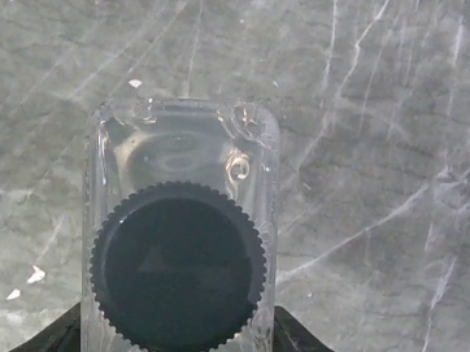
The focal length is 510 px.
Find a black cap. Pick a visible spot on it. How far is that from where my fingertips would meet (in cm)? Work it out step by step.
Where the fingertips would meet: at (192, 310), depth ≈ 14.9 cm
Black cap: at (177, 261), depth ≈ 11.3 cm
Forward = object depth - fingertip depth = 11.3 - 14.9 = -3.6 cm
Right of the fingertips ≈ -0.3 cm
Down from the fingertips ≈ -1.5 cm
Distance = √(forward² + right² + down²) = √((-3.6)² + (-0.3)² + (-1.5)²) = 3.9 cm
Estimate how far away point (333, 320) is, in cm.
29.3
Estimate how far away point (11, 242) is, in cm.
27.2
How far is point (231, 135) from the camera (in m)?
0.12
